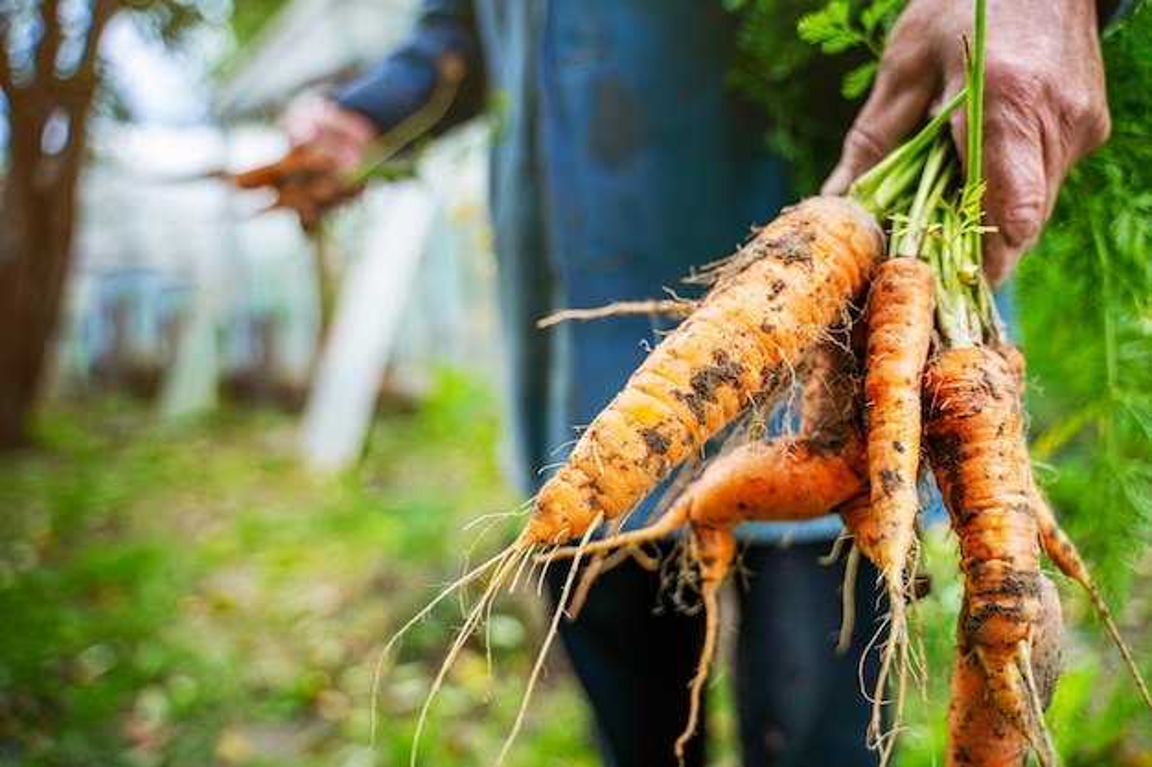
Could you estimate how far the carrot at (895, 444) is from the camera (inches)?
It's roughly 18.3 in from the lens.
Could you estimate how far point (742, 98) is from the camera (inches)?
It's roughly 24.5 in from the lens.
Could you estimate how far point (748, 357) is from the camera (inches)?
It's roughly 18.9 in from the lens.
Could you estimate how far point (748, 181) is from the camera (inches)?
It's roughly 24.9 in from the lens.
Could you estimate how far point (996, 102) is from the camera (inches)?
It's roughly 17.5 in from the lens.
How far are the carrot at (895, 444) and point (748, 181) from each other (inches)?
8.4 in
